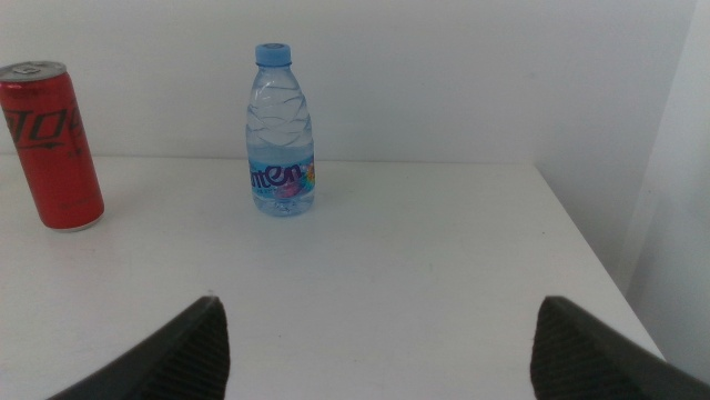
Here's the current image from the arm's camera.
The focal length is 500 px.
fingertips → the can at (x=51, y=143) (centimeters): 43
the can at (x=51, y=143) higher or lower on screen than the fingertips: higher
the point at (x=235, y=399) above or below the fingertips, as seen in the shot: below
